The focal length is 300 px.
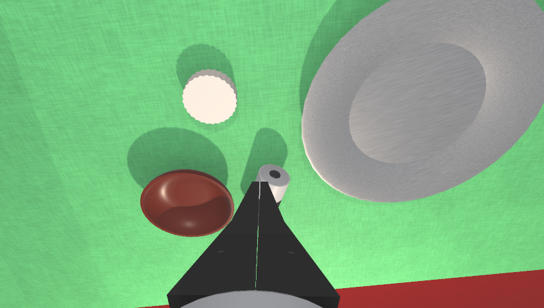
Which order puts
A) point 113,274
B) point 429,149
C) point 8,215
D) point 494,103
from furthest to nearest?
point 113,274 → point 8,215 → point 429,149 → point 494,103

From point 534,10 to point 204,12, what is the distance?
0.798 feet

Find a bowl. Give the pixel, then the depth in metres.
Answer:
[187, 203], 0.335 metres

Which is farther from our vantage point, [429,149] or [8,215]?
[8,215]

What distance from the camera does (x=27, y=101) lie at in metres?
0.257

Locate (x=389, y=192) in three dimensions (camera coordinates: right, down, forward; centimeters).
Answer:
(12.9, 4.3, 32.8)

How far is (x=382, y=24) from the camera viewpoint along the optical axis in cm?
22.1

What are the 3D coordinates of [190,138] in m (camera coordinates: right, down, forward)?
(-0.079, -0.015, 0.289)

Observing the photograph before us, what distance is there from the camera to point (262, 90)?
0.263 meters

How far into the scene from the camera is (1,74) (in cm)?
24.2

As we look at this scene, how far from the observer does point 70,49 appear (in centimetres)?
23.4

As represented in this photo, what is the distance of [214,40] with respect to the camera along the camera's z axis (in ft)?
0.773

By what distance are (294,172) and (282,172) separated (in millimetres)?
20

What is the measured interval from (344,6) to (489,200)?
0.304m

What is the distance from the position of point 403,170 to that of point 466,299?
7.744ft

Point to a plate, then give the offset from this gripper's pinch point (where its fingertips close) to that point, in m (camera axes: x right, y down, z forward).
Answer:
(424, 96), offset (0.145, -0.070, 0.104)

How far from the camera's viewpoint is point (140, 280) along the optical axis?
1.407 feet

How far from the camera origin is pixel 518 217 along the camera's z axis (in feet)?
1.275

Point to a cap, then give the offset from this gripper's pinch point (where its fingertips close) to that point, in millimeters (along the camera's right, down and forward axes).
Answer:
(210, 96), offset (-45, -66, 82)

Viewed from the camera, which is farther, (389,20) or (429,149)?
(429,149)
